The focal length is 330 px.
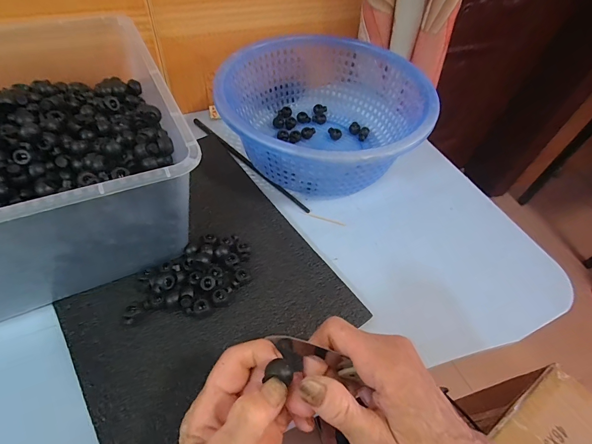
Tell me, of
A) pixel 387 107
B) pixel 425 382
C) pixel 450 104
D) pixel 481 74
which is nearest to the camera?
pixel 425 382

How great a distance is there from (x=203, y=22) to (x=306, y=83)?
0.179 m

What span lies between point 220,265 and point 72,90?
276 mm

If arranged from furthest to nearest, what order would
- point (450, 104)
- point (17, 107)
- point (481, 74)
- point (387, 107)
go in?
point (450, 104) > point (481, 74) > point (387, 107) > point (17, 107)

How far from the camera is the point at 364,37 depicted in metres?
0.535

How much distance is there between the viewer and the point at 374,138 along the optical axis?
53.4 cm

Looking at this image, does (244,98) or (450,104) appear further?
(450,104)

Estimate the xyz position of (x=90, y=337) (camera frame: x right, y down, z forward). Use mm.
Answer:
(-185, 104, 298)

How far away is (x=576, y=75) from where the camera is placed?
3.811ft

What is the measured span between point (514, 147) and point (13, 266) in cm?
171.5

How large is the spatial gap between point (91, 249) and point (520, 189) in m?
1.785

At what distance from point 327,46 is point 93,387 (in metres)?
0.523

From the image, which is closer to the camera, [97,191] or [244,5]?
[97,191]

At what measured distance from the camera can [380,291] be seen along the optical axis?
371 millimetres

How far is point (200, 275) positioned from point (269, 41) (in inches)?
13.98

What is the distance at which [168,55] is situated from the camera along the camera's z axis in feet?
1.538

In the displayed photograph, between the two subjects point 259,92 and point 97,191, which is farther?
point 259,92

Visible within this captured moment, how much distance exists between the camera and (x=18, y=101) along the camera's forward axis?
0.332 meters

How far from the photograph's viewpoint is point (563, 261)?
4.945 feet

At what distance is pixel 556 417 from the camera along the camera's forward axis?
0.532m

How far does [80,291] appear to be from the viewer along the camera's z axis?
1.071 ft

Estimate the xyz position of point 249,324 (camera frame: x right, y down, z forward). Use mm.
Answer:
(-45, 100, 321)

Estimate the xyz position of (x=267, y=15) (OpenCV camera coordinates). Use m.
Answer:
(-0.043, -0.312, 0.499)
